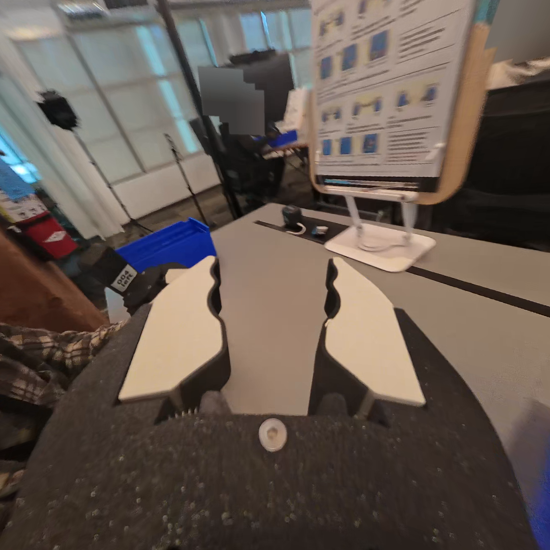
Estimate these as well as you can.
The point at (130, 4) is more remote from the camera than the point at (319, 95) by 2.68 metres.
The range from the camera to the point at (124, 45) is 3.85 metres.
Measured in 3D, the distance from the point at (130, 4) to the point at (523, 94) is 4.87 metres.
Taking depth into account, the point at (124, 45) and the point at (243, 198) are 3.32 metres apart.
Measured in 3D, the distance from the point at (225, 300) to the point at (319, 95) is 0.51 metres.
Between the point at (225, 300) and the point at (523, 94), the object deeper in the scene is the point at (523, 94).
